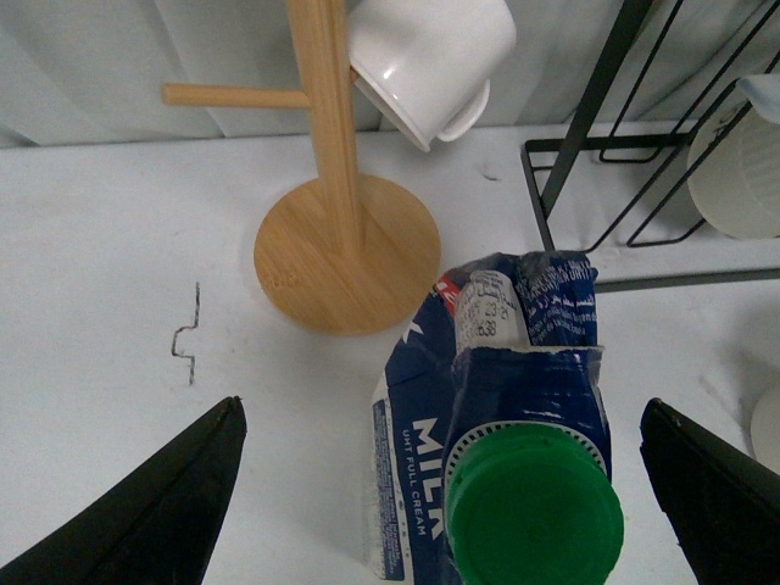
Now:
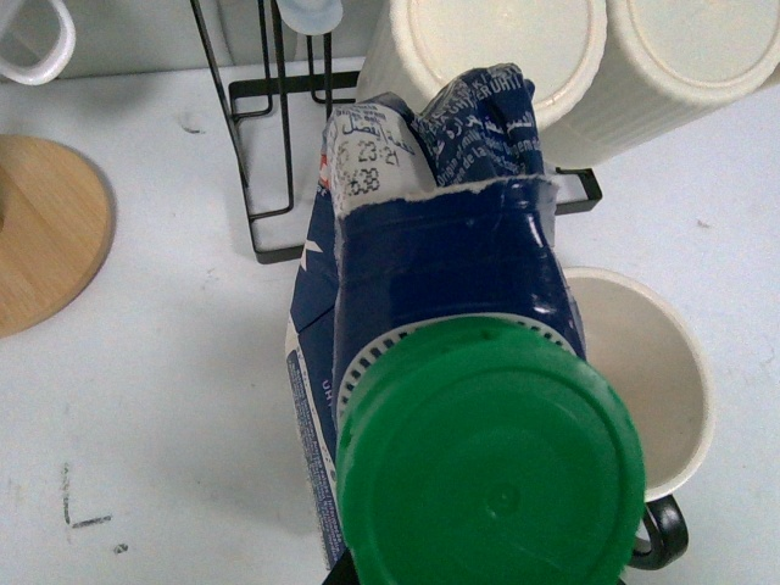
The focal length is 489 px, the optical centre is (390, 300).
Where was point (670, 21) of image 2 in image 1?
out of view
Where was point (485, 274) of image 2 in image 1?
moved
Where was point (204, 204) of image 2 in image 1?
[507, 239]
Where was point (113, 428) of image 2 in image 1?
hidden
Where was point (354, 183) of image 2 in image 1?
moved
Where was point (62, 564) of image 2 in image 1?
hidden
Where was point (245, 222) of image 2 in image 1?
hidden
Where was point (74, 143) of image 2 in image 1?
[400, 183]
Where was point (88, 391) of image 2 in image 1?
hidden
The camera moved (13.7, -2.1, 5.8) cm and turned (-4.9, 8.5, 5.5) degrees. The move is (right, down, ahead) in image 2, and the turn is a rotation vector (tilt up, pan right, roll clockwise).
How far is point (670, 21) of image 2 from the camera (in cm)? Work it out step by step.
Same point in image 1: out of view, so can't triangulate
Estimated depth ≈ 16.6 cm
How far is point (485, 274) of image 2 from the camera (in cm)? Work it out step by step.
Same point in image 1: it moved, so can't triangulate
Estimated depth ≈ 6.4 cm
